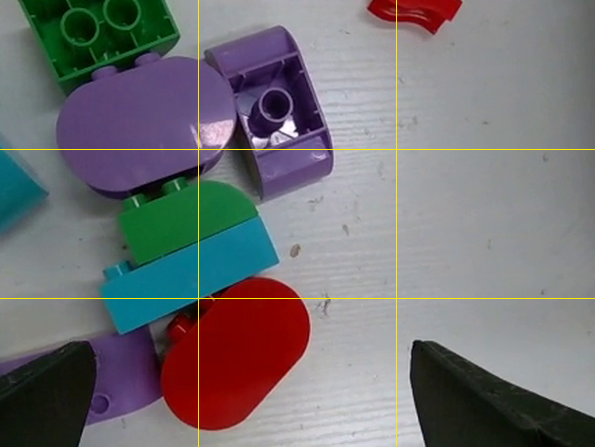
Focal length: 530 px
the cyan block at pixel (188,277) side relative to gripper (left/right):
Left.
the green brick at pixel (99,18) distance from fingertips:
139 millimeters.
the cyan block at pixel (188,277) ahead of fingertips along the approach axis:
44 millimeters.
